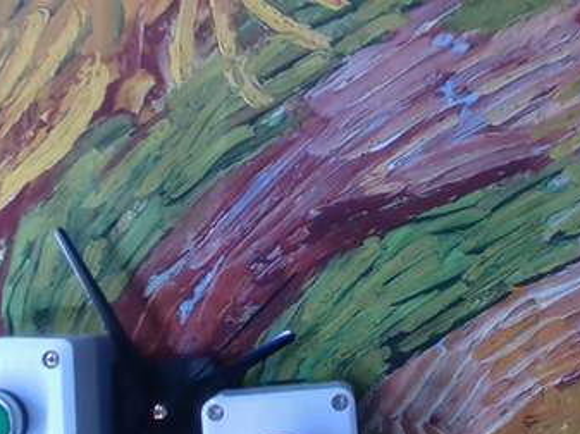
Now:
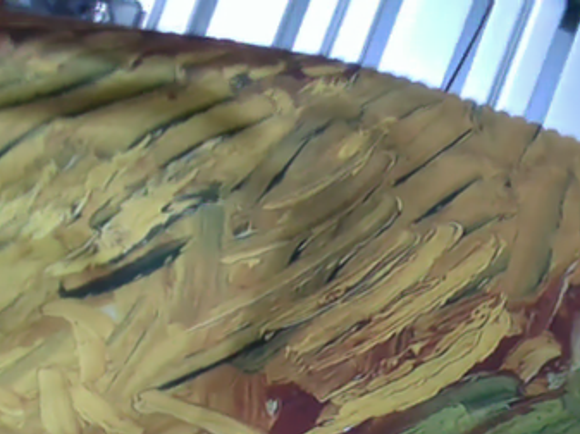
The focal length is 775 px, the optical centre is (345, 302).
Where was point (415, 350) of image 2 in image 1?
[44, 119]
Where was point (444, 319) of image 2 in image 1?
[58, 87]
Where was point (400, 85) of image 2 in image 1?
out of view
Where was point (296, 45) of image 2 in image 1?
out of view
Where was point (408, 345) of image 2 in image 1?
[37, 116]
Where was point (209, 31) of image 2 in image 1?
out of view
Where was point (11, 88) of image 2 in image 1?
out of view
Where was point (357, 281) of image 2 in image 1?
out of view
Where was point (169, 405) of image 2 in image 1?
out of view
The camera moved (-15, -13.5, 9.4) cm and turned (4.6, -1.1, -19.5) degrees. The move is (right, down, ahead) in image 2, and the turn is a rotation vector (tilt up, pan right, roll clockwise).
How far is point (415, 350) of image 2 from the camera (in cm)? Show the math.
In image 1: (44, 119)
Lens distortion: small
Corrected for the turn = (44, 119) rotated by (-4.6, 1.1, 19.5) degrees = (132, 99)
Parallax in x = 132 - 415 = -283 px
Pixels from centre = 132 - 345 = -213 px
Depth = (focal length × move right - pixels from centre × move ahead) / parallax = (775 × (-15) - (-213) × 9.4) / (-283) = (-11625 - (-2002.2)) / (-283) = -9622.8 / (-283) = 34.0 cm
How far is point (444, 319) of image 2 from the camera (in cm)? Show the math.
In image 1: (58, 87)
Lens distortion: small
Corrected for the turn = (58, 87) rotated by (-4.6, 1.1, 19.5) degrees = (156, 75)
Parallax in x = 156 - 444 = -288 px
Pixels from centre = 156 - 345 = -189 px
Depth = (focal length × move right - pixels from centre × move ahead) / parallax = (775 × (-15) - (-189) × 9.4) / (-288) = (-11625 - (-1776.6)) / (-288) = -9848.4 / (-288) = 34.2 cm
